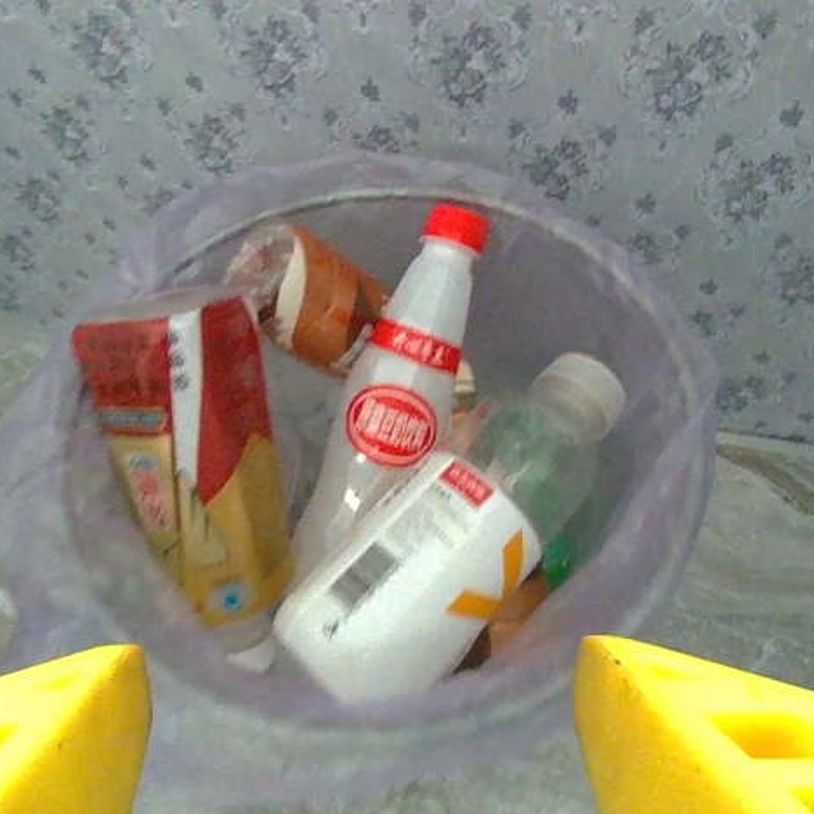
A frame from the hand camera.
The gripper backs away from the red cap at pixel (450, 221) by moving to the left.
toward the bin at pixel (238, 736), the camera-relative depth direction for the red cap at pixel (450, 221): closer
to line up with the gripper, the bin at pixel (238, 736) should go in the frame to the right.
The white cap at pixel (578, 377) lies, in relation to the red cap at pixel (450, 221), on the right side of it in the image.
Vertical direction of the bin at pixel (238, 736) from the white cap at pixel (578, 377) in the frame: down
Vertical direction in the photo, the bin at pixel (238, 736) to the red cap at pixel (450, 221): up.
